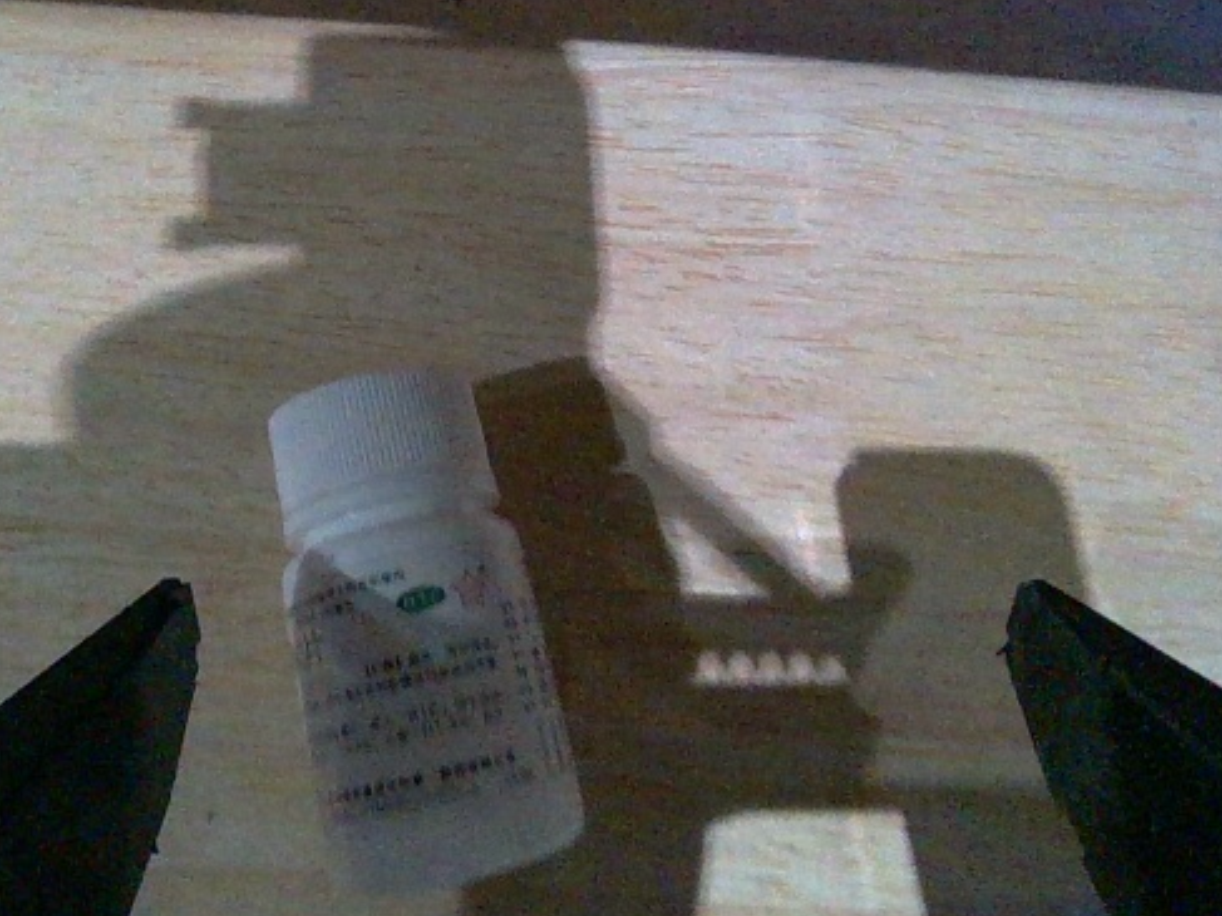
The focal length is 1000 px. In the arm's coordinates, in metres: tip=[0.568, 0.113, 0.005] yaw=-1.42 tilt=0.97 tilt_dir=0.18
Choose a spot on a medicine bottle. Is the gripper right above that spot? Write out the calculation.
Medicine bottle: at (440, 741)
Spot straight below the gripper: (585, 682)
Gap right in the picture: about -0.016 m
Gap up in the picture: about -0.011 m
Picture right, in the arm's axes = (cos(yaw), sin(yaw)) = (cos(-1.42), sin(-1.42)) = (0.150, -0.989)
Picture up, in the arm's axes = (-sin(yaw), cos(yaw)) = (0.989, 0.150)
Move = gap right * picture right + gap up * picture up = -0.016 * (0.150, -0.989) + (-0.011) * (0.989, 0.150) = (-0.013, 0.014) m
Target = tip + move = (0.568, 0.113) + (-0.013, 0.014) = (0.555, 0.127) m
Length of the move = sqrt((-0.013)^2 + 0.014^2) = 0.019 m
Lined up (within 0.02 m)? 0.019 < 0.02, so yes
